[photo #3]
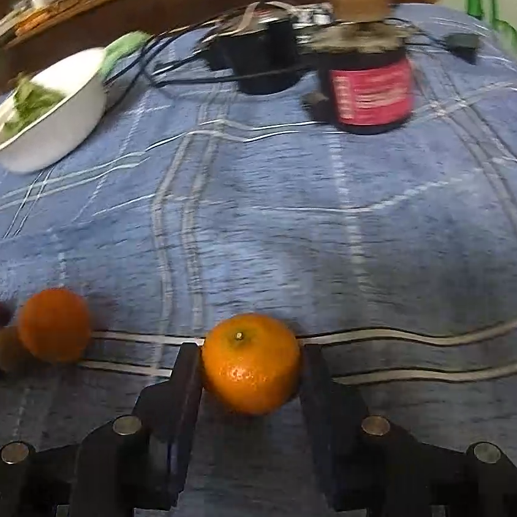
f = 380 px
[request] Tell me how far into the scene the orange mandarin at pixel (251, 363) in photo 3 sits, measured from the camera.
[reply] 10.5 centimetres
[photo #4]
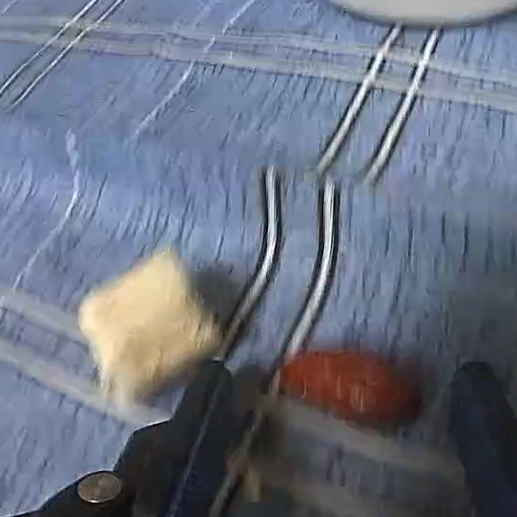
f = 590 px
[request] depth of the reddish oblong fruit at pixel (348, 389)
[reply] 11.8 centimetres
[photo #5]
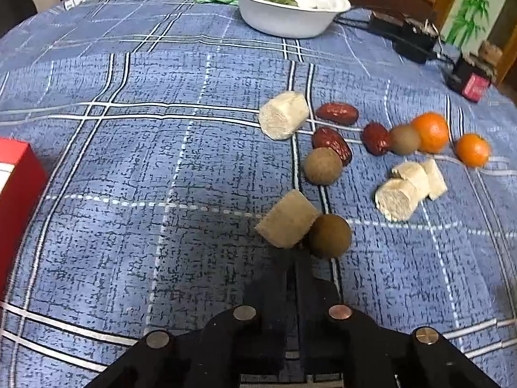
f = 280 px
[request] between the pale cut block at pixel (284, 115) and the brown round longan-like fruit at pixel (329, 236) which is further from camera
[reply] the pale cut block
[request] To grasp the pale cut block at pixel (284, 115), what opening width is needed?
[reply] 2.5 centimetres
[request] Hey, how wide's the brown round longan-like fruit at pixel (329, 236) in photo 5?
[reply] 2.0 centimetres
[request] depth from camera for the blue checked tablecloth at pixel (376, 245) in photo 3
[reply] 14.7 centimetres
